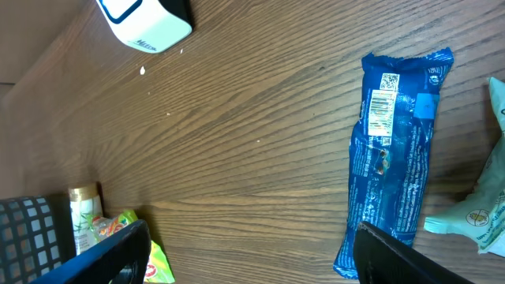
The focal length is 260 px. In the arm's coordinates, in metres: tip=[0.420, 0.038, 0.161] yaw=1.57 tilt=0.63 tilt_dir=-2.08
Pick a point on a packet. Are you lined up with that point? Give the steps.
Packet: pixel (390, 144)
Where the gripper would land if lowered straight down: (345, 161)
Gap right in the image: about 0.034 m
Gap up in the image: about 0.019 m
Image right, in the arm's axes = (cos(yaw), sin(yaw)) = (cos(1.57), sin(1.57)) = (0.001, 1.000)
Image up, in the arm's axes = (-sin(yaw), cos(yaw)) = (-1.000, 0.001)
Move = gap right * image right + gap up * image up = 0.034 * (0.001, 1.000) + 0.019 * (-1.000, 0.001) = (-0.019, 0.034) m
Goal = tip + move = (0.420, 0.038) + (-0.019, 0.034) = (0.401, 0.072) m
Distance to move = sqrt((-0.019)^2 + 0.034^2) = 0.039 m
Lined up (within 0.02 m)? 0.039 >= 0.02, so no
